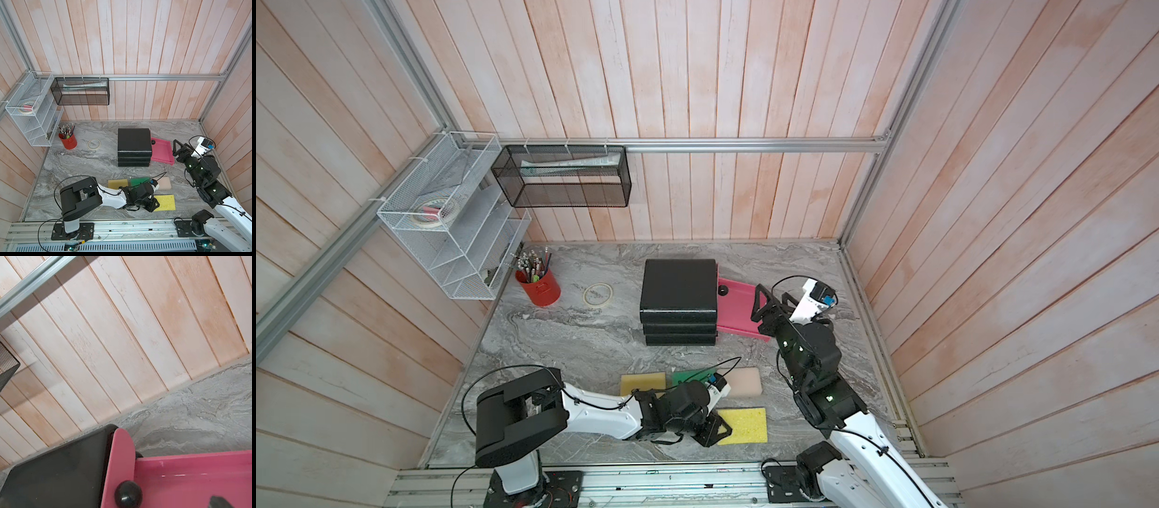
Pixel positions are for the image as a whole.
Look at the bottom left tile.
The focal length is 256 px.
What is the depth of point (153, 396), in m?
0.685
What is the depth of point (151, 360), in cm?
63.4
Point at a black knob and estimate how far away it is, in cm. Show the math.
Position in the image: (128, 496)
Edges: (117, 507), (138, 486)
Size in pixels = sqrt((138 - 117)**2 + (507 - 486)**2) = 30 px
True size ~ 3.1 cm
Distance = focal length * true size / size in pixels = 256 * 3.1 / 30 = 26.5 cm
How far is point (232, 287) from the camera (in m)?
0.520
